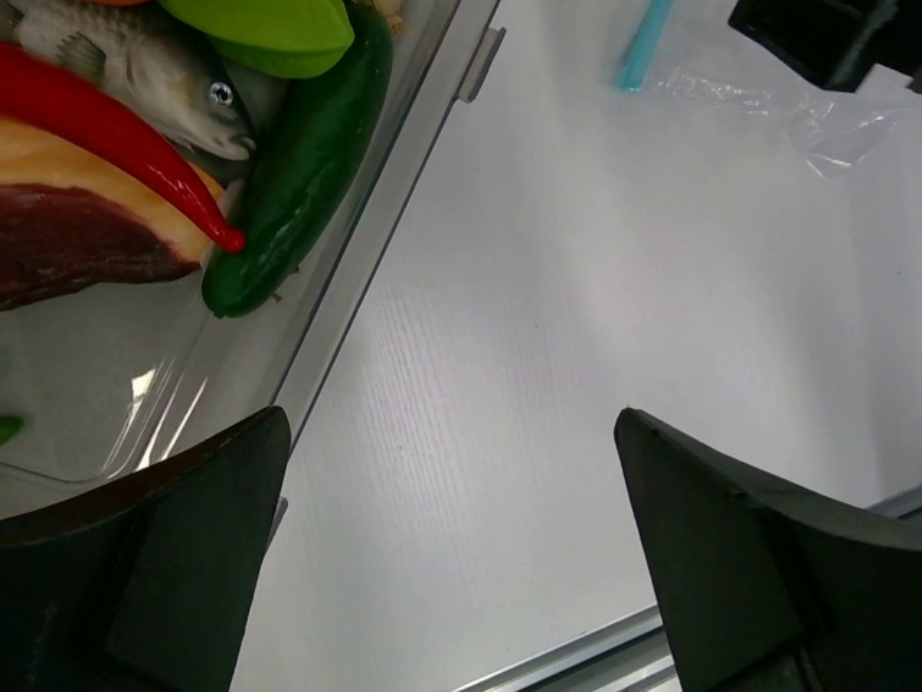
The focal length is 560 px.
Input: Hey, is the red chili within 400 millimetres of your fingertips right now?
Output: yes
